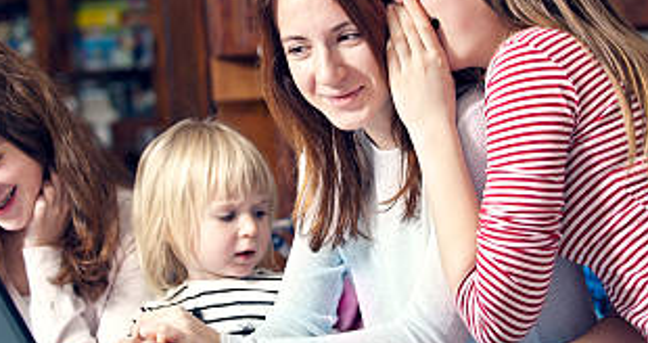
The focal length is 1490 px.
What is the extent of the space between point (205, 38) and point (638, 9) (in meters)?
1.25

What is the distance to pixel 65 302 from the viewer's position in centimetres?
214

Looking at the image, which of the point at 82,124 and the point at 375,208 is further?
the point at 82,124

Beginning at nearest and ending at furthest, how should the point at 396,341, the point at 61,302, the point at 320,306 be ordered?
1. the point at 396,341
2. the point at 320,306
3. the point at 61,302

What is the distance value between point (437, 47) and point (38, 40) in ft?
16.2

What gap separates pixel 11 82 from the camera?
2237mm

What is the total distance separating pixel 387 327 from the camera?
58.3 inches

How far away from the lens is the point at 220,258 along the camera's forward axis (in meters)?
2.12

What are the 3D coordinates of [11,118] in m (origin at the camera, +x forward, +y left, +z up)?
(2.22, 0.46, 0.08)

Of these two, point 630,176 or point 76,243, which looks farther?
point 76,243

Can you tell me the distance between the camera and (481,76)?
1.65 metres

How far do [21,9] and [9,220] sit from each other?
4.35 metres

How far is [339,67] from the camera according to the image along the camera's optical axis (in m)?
1.65

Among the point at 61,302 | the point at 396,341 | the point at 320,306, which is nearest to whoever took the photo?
the point at 396,341

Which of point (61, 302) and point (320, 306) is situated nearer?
point (320, 306)

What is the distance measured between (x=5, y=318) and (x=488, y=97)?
52 cm

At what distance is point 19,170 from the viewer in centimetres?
222

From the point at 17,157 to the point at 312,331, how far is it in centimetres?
66

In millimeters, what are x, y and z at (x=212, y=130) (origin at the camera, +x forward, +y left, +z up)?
(2182, 163, 60)

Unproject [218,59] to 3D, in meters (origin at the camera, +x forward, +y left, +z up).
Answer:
(3.09, 0.22, 0.23)

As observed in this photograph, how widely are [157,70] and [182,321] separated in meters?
4.89

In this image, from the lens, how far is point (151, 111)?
253 inches

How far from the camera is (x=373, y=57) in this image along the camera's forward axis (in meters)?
1.65
